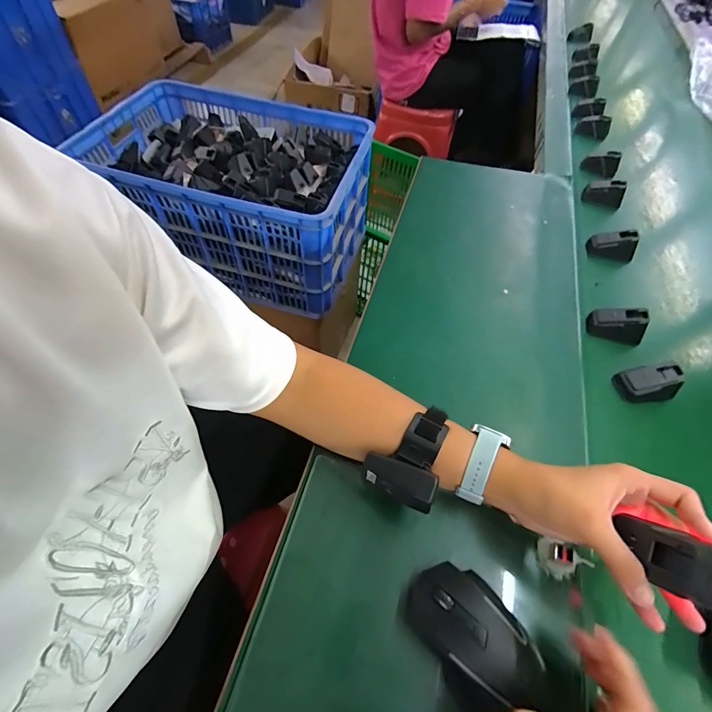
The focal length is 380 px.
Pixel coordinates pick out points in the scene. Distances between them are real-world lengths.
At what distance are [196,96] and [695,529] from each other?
4.195 ft

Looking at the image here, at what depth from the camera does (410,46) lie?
1.324 meters

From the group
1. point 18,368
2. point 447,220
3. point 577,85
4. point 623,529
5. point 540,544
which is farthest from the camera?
point 577,85

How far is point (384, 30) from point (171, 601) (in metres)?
1.698

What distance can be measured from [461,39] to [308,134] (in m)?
0.836

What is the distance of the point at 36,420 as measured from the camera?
0.713 ft

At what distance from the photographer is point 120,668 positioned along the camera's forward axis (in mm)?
287

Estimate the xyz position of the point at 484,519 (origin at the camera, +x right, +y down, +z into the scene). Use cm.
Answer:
(14.0, 17.8, 40.9)

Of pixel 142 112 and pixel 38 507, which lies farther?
pixel 142 112

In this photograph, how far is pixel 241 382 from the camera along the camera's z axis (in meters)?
0.326

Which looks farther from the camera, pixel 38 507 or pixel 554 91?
pixel 554 91

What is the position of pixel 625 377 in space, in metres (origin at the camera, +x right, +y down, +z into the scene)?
(0.333, 0.027, 0.466)

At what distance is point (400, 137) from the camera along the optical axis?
5.172ft

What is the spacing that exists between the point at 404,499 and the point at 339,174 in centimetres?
77.2

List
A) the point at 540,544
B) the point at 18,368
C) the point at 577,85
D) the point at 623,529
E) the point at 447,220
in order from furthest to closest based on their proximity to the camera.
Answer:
1. the point at 577,85
2. the point at 447,220
3. the point at 540,544
4. the point at 623,529
5. the point at 18,368

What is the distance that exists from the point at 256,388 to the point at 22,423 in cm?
15.9

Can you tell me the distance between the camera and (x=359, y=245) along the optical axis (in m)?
1.206

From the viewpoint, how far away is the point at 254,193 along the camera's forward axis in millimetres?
827

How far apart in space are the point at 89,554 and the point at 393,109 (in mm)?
1715

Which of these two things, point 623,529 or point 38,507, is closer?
point 38,507

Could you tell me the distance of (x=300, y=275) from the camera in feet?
2.790

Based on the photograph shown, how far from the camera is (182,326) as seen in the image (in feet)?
0.909

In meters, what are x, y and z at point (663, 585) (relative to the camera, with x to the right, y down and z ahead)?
(0.225, 0.168, 0.276)
